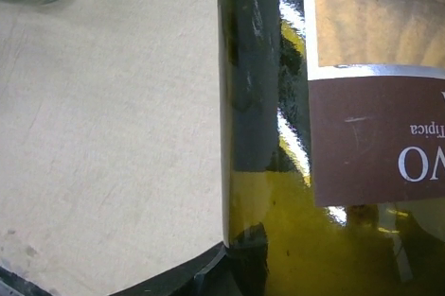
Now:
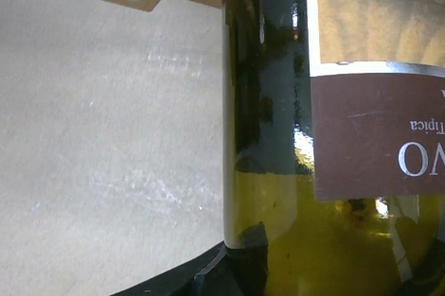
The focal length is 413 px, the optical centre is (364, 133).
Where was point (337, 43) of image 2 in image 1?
moved
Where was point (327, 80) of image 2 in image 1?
moved
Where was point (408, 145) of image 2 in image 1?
moved
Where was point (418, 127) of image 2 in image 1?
moved
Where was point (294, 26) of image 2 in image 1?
moved
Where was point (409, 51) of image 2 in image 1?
moved
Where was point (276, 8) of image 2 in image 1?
moved
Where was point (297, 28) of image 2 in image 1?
moved
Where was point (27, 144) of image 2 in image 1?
out of view
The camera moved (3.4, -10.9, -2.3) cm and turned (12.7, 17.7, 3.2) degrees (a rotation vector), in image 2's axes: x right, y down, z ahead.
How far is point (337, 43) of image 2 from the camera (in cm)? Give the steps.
In image 1: it moved, so can't triangulate
Depth by eye ≈ 8.9 cm
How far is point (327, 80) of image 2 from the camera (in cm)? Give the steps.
In image 1: it moved, so can't triangulate
Depth by eye ≈ 8.8 cm
